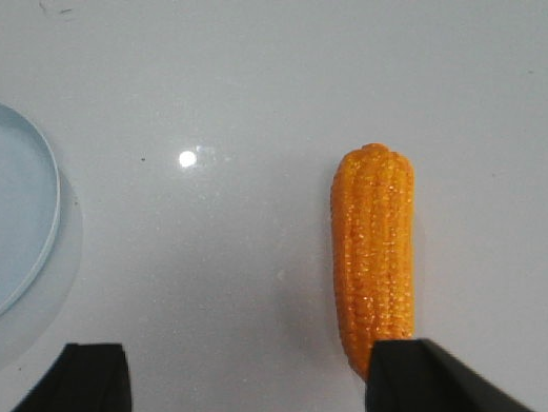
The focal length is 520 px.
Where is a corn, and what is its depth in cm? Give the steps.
Pixel: (371, 189)
Edges: (333, 261), (411, 261)
Span in pixels = 411 - 333 = 78 px
Physical span: about 4.1 cm
Distance = focal length * physical span / span in pixels = 520 * 4.1 / 78 = 27.3 cm
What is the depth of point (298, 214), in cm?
33.4
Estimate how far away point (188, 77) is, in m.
0.385
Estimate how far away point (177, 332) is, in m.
0.314
